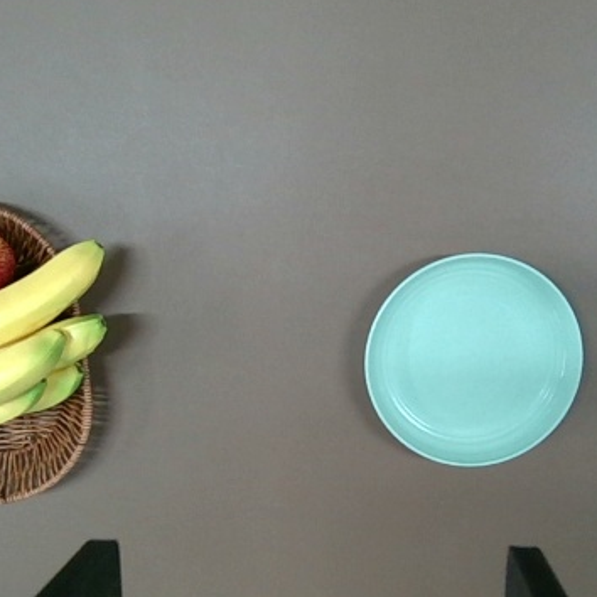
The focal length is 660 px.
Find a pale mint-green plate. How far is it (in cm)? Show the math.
Pixel: (476, 344)
Endpoints: (366, 344), (580, 375)
Apparent size = √((580 - 366)² + (375 - 344)²) = 216 px
Physical size ≈ 19.8 cm
Depth = focal length × physical size / apparent size = 660 × 19.8 / 216 = 60.5 cm
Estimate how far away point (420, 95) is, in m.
0.57
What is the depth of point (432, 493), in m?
0.64
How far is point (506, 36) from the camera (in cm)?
56.3
